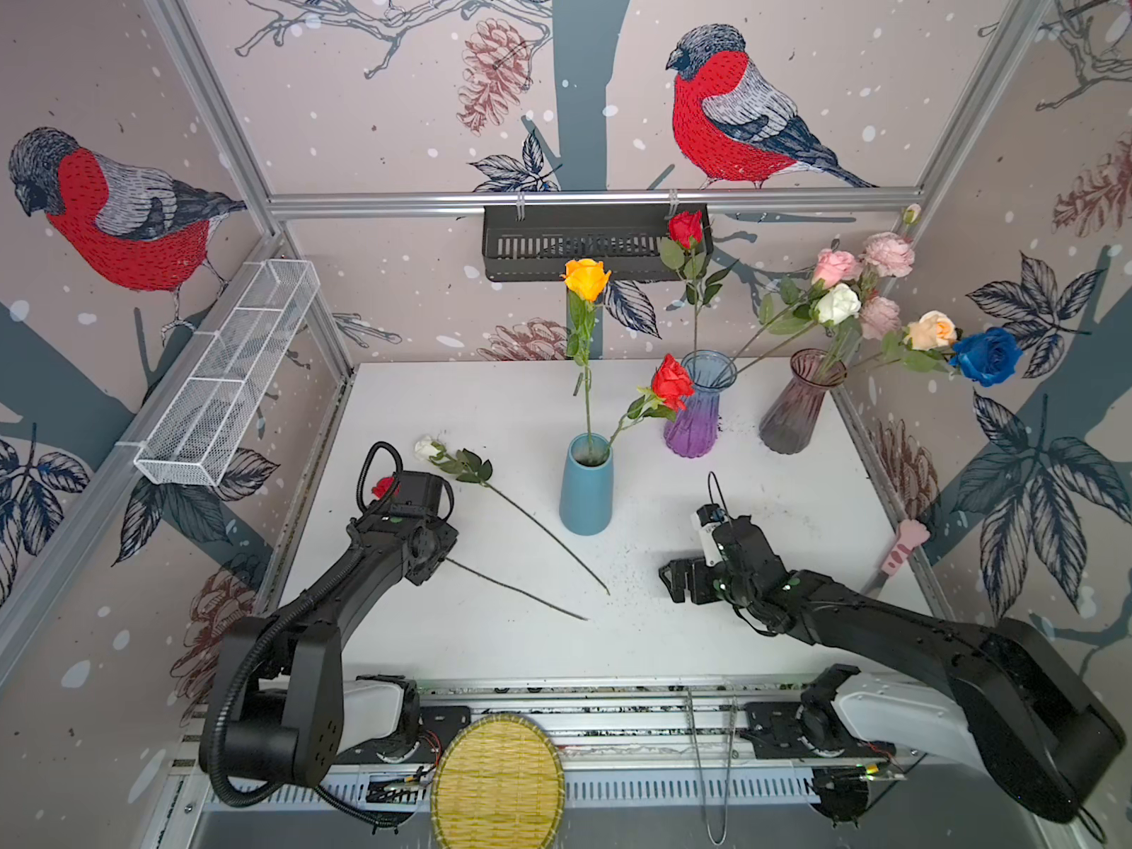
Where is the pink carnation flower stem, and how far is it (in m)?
(879, 317), 0.863 m
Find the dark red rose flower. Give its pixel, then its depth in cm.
(683, 250), 86.8 cm
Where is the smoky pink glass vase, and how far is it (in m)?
(789, 420), 1.014 m
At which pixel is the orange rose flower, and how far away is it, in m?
(584, 279), 0.733 m
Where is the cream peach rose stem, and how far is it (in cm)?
(922, 344), 68.7 cm
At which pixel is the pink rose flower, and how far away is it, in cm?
(832, 268), 77.5 cm
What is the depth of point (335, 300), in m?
1.15
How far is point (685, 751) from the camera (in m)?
0.73
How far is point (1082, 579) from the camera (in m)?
0.66
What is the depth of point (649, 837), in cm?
66.9
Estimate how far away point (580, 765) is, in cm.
72.3
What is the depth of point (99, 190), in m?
0.65
